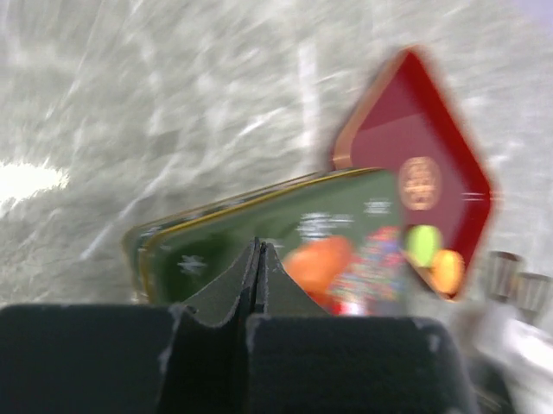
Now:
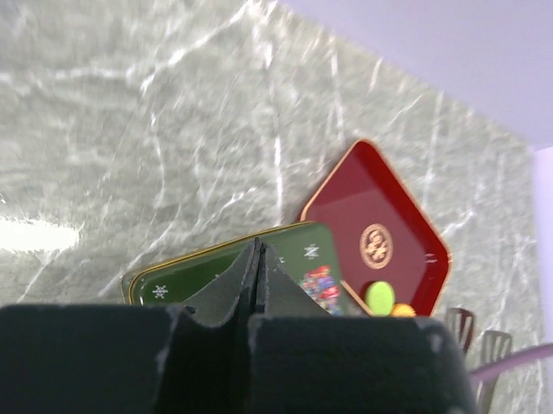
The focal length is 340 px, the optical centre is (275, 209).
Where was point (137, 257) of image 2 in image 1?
[130, 204]
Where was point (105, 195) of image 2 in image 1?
[75, 117]
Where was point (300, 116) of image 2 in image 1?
[331, 12]
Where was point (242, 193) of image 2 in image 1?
[263, 116]
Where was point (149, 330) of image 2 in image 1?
on the gripper
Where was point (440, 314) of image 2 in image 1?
[480, 258]
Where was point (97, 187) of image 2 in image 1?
[61, 105]
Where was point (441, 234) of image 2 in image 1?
[486, 168]
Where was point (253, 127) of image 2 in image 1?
[273, 25]
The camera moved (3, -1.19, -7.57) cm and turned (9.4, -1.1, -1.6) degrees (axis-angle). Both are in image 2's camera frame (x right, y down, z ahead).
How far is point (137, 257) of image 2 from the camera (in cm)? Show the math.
Match in image 1: (130, 204)
Lens distortion: small
Corrected for the turn = (130, 204) rotated by (-9.4, 1.1, 1.6) degrees = (136, 256)
Parallax in x = 136 − 137 = -1 px, too small to triangulate
Estimated depth ≈ 27.7 cm
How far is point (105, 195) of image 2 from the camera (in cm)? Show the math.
Match in image 1: (75, 117)
Lens distortion: small
Corrected for the turn = (75, 117) rotated by (-9.4, 1.1, 1.6) degrees = (91, 170)
Parallax in y = 170 − 195 = -25 px
Pixels from centre = 170 − 209 = -39 px
Depth = (focal length × move down − pixels from centre × move ahead) / parallax = (340 × (-1.19) − (-39) × (-7.57)) / (-25) = (-404.6 − 295.23) / (-25) = -699.83 / (-25) = 28.0 cm
